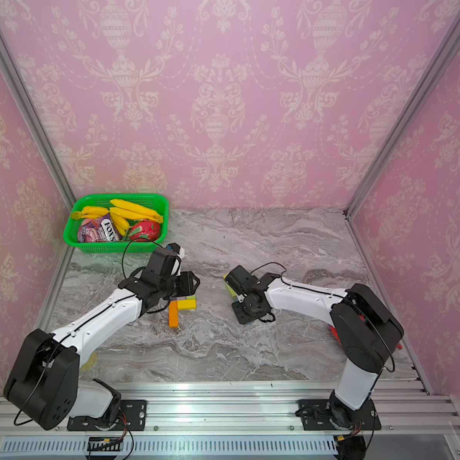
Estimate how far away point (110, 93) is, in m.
0.876
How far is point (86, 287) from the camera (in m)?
1.004
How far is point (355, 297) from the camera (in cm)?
53.1
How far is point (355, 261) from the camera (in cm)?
107.2
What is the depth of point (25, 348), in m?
0.443
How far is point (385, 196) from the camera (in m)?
1.045
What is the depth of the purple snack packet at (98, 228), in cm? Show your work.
Real span ≈ 13.9 cm
Edge pixels: (79, 231), (117, 226)
Span in pixels = √((117 − 79)² + (231 − 226)²) = 38 px
Focal length ≈ 280 px
Distance from the camera = focal length × real span / span in pixels = 280 × 13.9 / 38 = 102.4 cm
